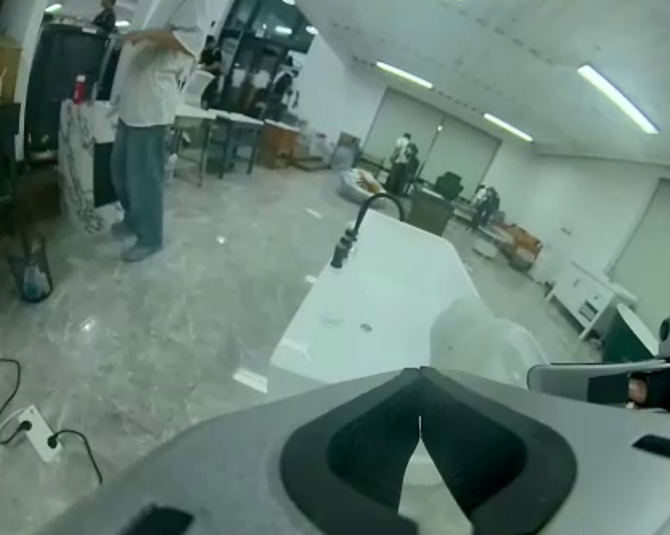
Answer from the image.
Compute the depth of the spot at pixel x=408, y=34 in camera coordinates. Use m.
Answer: 2.74 m.
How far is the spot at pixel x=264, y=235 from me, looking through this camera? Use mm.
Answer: 2164 mm.
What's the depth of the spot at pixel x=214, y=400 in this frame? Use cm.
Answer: 94 cm.
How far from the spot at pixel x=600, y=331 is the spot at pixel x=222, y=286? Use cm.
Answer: 405 cm.
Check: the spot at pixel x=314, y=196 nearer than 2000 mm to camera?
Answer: No.
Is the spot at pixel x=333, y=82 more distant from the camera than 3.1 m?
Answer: Yes.
